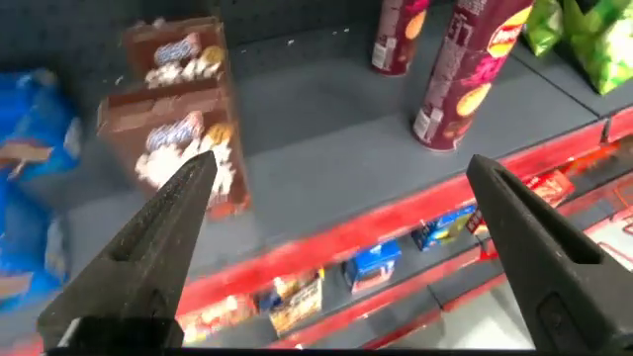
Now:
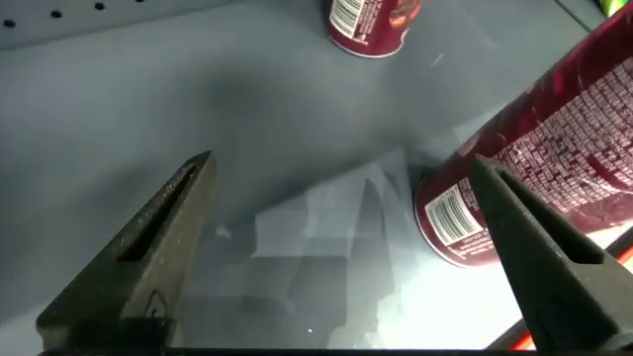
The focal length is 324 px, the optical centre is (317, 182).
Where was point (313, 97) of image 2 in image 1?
[365, 91]
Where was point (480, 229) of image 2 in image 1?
[430, 120]
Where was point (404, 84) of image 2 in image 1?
[408, 87]
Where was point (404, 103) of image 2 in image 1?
[407, 94]
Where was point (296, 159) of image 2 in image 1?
[359, 112]
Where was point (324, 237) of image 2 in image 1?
[372, 136]
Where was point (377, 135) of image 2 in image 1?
[394, 105]
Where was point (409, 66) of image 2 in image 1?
[411, 80]
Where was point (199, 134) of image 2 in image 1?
[319, 103]
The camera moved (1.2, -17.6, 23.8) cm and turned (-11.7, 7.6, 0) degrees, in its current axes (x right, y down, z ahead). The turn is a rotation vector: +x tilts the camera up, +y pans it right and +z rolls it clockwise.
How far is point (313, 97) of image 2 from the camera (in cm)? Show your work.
Same point in image 1: (365, 91)
Lens distortion: small
Without the rotation = (365, 91) rotated by (11.7, -7.6, 0) degrees = (324, 16)
Parallax in y = 16 - 97 = -81 px
Pixels from centre = 16 - 182 = -166 px
Depth = (focal length * move down - pixels from centre * move ahead) / parallax = (324 * (-17.6) - (-166) * 23.8) / (-81) = (-5702.4 - (-3950.8)) / (-81) = -1751.6 / (-81) = 21.6 cm
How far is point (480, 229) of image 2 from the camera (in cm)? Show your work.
Same point in image 1: (430, 120)
Lens distortion: small
Without the rotation = (430, 120) rotated by (11.7, -7.6, 0) degrees = (389, 51)
Parallax in y = 51 - 229 = -178 px
Pixels from centre = 51 - 182 = -131 px
Depth = (focal length * move down - pixels from centre * move ahead) / parallax = (324 * (-17.6) - (-131) * 23.8) / (-178) = (-5702.4 - (-3117.8)) / (-178) = -2584.6 / (-178) = 14.5 cm
